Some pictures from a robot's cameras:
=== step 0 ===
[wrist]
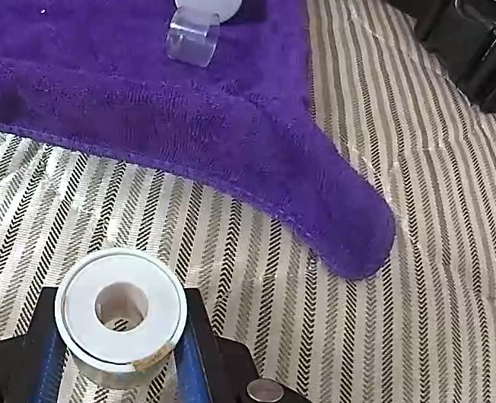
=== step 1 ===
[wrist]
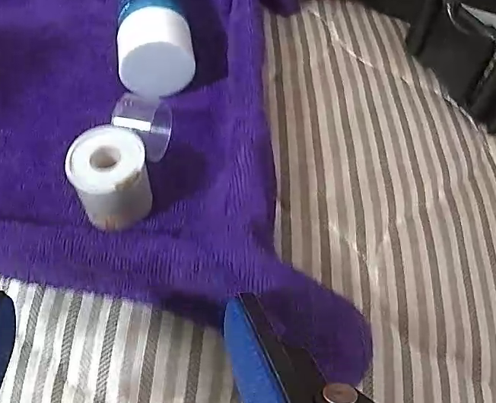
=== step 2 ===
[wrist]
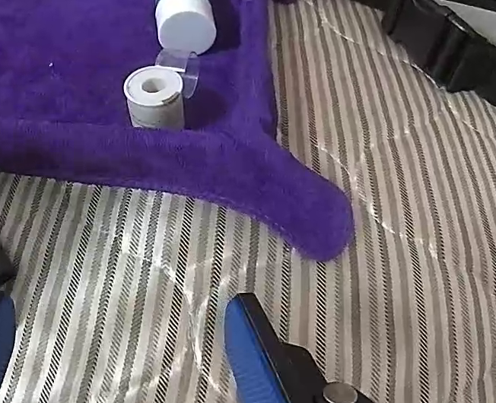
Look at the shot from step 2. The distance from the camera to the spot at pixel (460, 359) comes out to 19.1 centimeters.
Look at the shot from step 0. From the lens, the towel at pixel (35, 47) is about 20.9 centimeters away.
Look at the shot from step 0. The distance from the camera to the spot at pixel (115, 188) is 17.6 centimeters.
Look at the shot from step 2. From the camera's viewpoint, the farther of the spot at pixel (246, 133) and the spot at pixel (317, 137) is the spot at pixel (317, 137).
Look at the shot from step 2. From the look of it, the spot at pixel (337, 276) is 21.1 centimeters from the camera.
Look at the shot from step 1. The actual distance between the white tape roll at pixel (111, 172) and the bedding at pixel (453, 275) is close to 14.5 centimeters.
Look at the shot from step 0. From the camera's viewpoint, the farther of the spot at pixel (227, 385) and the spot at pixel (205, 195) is the spot at pixel (205, 195).
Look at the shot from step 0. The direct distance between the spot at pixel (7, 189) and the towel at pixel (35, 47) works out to 8.8 centimeters.
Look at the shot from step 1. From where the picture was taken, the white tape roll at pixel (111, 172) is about 16.1 centimeters away.
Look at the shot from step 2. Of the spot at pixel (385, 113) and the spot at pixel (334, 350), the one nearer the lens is the spot at pixel (334, 350).
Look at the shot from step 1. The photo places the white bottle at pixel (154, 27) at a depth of 20.0 centimeters.
